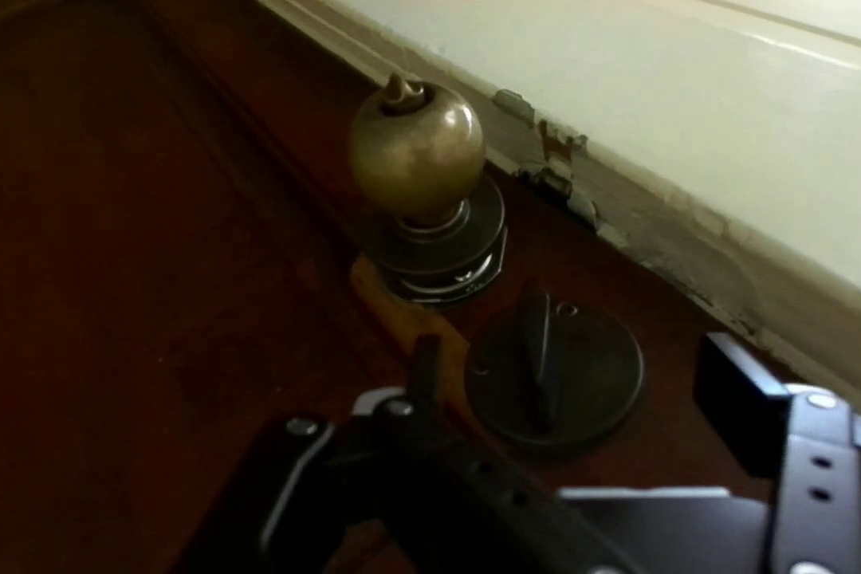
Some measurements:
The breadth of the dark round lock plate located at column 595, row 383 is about 0.062m.
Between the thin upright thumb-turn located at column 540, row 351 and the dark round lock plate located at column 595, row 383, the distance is 0.028m.
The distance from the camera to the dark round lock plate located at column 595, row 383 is 0.202m.
